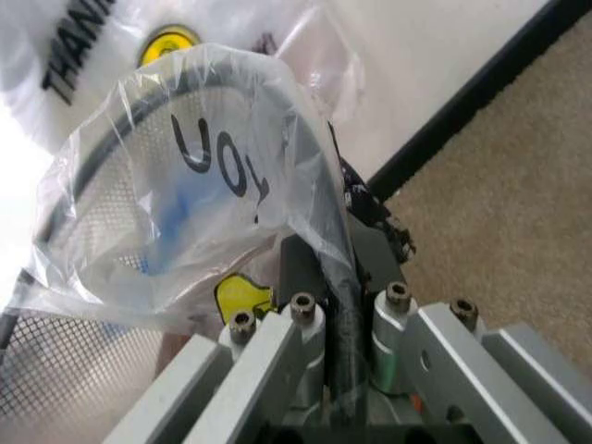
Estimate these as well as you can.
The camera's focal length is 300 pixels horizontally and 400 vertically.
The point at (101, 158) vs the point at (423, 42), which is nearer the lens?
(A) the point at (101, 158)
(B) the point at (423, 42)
A
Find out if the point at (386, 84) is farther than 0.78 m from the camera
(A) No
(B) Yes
A
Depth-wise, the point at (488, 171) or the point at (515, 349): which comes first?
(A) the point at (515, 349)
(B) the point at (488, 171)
A
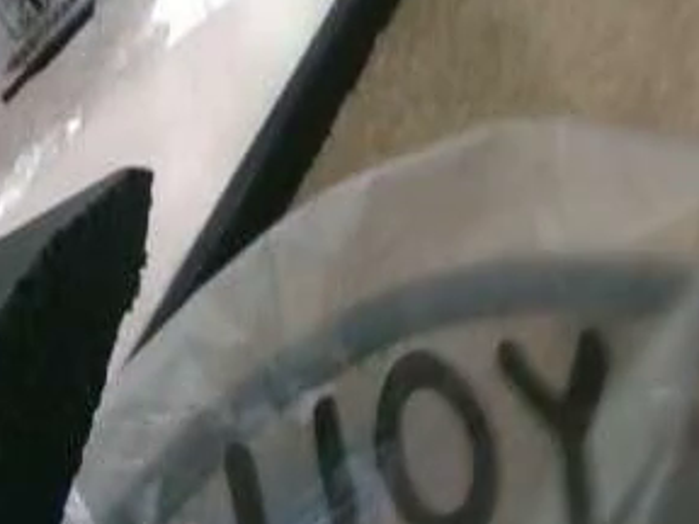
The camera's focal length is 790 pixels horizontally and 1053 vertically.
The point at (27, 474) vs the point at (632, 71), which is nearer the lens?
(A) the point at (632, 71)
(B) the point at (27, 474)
B
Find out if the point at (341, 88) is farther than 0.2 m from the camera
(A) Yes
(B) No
A
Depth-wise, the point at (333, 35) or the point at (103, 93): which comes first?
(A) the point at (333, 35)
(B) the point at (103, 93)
B
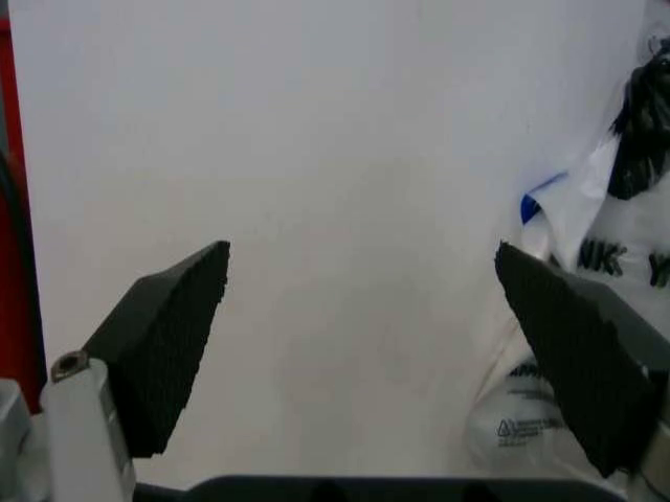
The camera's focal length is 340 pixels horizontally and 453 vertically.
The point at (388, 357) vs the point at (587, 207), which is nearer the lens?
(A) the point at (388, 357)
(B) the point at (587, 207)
B
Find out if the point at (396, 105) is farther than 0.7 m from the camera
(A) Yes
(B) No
B
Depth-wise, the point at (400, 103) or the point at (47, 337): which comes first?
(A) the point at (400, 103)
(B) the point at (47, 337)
A
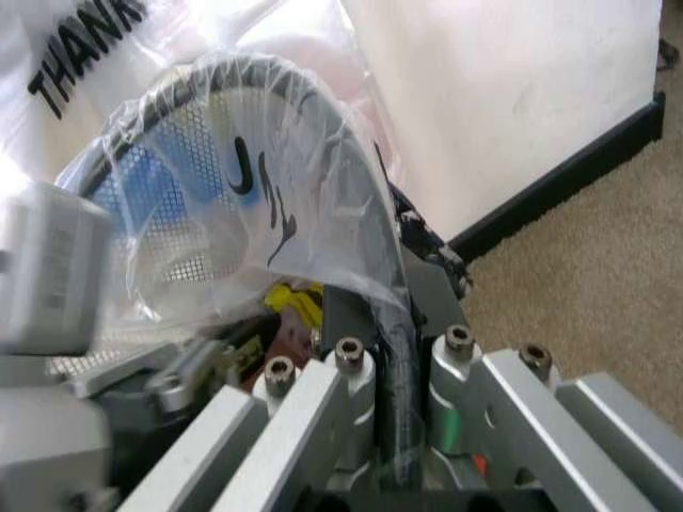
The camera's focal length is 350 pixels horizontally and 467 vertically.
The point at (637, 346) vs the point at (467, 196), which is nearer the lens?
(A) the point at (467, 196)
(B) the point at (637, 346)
B
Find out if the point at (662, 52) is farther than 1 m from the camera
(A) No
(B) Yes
A
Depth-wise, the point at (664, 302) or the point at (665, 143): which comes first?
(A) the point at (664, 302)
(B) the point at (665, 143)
A
